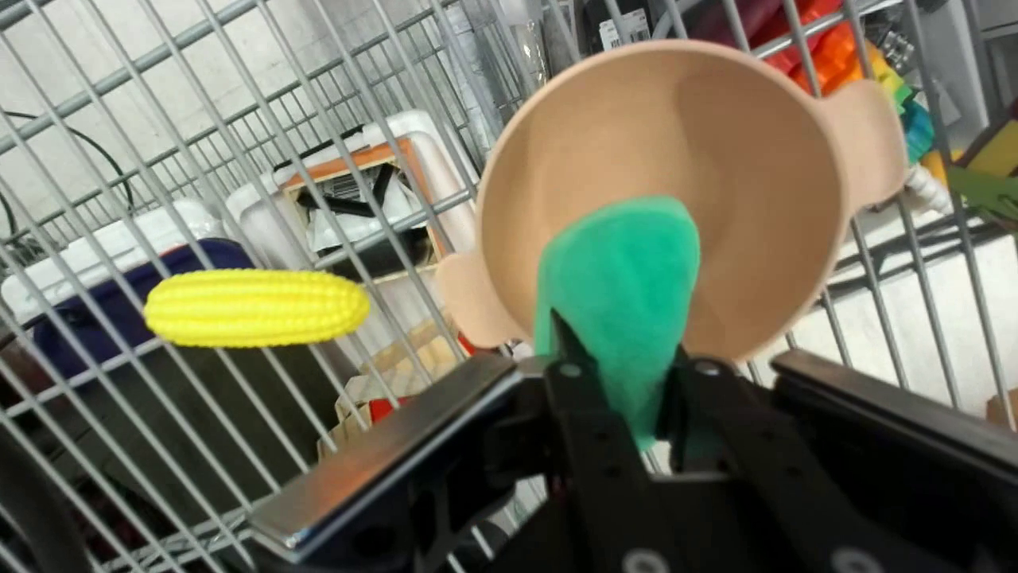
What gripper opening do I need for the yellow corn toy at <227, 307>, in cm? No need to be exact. 3 cm
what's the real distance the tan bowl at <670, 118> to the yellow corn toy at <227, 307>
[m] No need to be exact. 0.19 m
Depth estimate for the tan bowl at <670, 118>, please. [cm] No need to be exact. 22 cm
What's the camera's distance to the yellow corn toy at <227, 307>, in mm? 236 mm
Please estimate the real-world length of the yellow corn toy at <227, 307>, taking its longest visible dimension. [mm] 89 mm
